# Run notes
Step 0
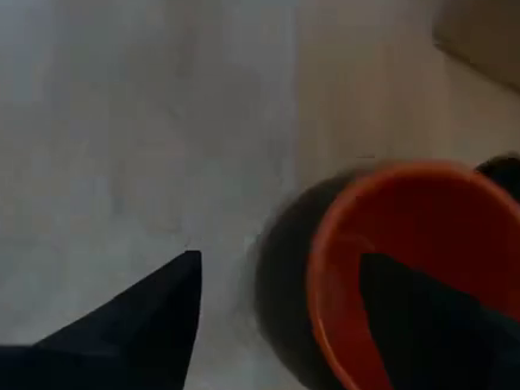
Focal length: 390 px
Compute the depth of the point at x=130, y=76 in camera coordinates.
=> Roughly 9.5 inches from the viewpoint.
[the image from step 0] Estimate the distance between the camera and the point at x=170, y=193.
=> Looks like 9.0 inches.
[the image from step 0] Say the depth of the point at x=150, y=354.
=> The depth is 2.5 inches.
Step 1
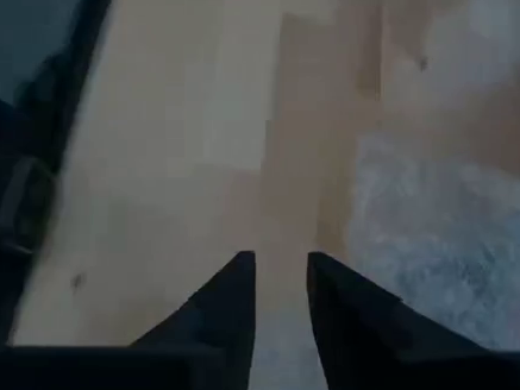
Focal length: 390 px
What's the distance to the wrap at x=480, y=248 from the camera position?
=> Roughly 10.9 inches from the viewpoint.
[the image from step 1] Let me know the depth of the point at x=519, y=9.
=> I'd estimate 14.9 inches.
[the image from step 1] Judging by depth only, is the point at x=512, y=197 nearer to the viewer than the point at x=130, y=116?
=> No
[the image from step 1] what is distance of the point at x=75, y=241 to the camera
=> The depth is 8.1 inches.
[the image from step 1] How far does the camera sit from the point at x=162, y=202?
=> It's 8.9 inches away.
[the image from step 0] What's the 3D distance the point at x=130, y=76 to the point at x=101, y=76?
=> Close to 0.7 inches.
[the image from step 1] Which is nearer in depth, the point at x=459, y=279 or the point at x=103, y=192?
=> The point at x=103, y=192 is nearer the lens.
